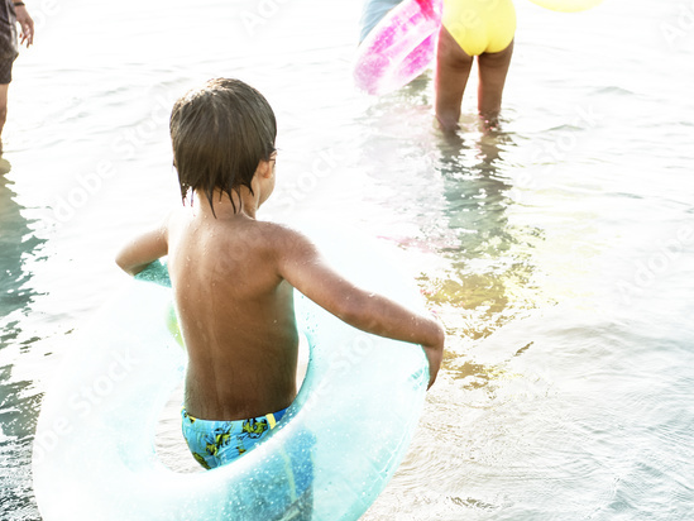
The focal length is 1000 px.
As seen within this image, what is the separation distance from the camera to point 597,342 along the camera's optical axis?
12.9ft

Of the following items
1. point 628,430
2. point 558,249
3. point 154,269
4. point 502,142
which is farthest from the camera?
point 502,142

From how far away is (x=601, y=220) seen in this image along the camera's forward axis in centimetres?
505

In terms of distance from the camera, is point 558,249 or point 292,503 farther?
point 558,249

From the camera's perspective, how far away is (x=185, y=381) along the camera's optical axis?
260 centimetres

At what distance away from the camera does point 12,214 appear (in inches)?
206

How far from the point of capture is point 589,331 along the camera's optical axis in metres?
4.00

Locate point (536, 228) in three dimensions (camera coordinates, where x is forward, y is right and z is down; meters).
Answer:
(4.95, 0.95, -0.16)

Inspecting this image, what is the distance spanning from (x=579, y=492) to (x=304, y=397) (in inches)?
43.9

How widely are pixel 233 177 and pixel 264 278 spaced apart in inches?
9.4

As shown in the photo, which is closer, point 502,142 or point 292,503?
point 292,503

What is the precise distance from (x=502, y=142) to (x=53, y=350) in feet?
10.4

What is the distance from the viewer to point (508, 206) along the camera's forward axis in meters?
5.20

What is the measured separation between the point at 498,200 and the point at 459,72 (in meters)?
1.02

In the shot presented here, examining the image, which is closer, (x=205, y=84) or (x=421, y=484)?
(x=205, y=84)

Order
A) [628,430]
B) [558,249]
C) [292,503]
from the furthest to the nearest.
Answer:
[558,249] > [628,430] > [292,503]

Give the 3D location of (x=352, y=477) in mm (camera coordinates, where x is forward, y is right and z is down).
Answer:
(2253, 12, 489)

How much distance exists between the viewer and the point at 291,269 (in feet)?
7.27

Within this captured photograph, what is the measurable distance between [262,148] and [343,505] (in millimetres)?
820

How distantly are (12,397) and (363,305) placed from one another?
1989mm

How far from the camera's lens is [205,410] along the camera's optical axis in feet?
8.21

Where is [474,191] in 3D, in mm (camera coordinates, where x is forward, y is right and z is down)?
(5368, 692, -373)

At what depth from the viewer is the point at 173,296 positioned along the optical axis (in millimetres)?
2501
